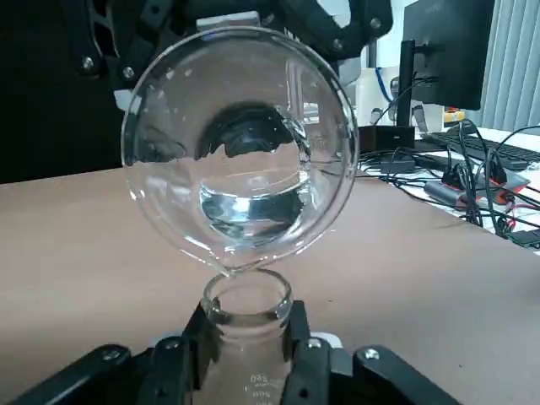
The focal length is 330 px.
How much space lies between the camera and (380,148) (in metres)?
0.903

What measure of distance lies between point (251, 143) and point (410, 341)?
0.883 ft

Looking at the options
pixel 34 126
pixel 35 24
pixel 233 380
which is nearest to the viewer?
pixel 233 380

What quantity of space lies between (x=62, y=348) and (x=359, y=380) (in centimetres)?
36.5

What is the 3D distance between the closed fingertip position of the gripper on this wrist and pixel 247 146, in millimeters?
82

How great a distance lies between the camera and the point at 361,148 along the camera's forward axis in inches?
36.55

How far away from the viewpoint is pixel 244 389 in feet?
0.416

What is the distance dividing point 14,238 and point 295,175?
2.351 ft

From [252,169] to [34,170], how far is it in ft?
4.097

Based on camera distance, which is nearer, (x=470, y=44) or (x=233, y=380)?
(x=233, y=380)

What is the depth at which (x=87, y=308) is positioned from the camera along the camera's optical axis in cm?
40.6

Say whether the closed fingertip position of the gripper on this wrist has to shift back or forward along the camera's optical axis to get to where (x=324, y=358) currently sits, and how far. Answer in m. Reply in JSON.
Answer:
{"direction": "back", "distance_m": 0.055}

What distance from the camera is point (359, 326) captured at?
340 mm

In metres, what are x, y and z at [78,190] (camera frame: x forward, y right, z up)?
(0.937, -0.557, 0.039)

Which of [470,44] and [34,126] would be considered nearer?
[470,44]

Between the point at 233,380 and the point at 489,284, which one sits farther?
the point at 489,284

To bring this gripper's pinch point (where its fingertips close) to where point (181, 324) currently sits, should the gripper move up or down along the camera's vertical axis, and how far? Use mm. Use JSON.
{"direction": "down", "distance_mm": 81}

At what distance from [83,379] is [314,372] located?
0.065 metres

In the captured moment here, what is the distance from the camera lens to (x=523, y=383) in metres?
0.265

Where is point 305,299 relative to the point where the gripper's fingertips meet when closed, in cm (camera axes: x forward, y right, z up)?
(23.5, 4.9, -6.0)

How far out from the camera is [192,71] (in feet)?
0.489

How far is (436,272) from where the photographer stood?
0.417 meters

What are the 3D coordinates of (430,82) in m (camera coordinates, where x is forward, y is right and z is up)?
(1.011, 0.497, 0.379)

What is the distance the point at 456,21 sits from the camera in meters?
0.849

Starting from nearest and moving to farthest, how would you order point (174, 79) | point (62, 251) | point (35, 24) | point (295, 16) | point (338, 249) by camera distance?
point (174, 79)
point (295, 16)
point (338, 249)
point (62, 251)
point (35, 24)

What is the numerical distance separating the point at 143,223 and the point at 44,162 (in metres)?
0.708

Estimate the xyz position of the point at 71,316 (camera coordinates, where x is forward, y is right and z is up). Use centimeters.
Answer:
(39.3, -24.2, -13.7)
